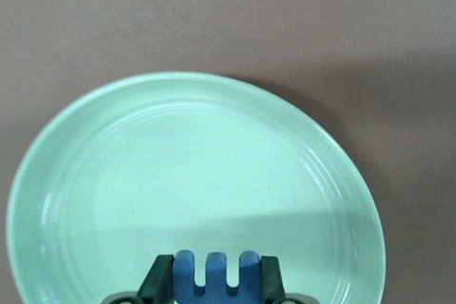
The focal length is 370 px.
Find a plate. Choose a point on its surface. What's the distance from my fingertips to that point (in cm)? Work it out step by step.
Where the fingertips would meet: at (215, 290), depth ≈ 16.4 cm
Plate: at (162, 162), depth ≈ 20.3 cm
Forward = object depth − fingertip depth = 20.3 − 16.4 = 3.9 cm
Right of the fingertips ≈ -3.1 cm
Down from the fingertips ≈ -5.5 cm
Straight-line distance = √(forward² + right² + down²) = √(3.9² + (-3.1)² + (-5.5)²) = 7.4 cm
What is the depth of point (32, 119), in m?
0.210
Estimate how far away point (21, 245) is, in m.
0.203
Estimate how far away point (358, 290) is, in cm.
19.0
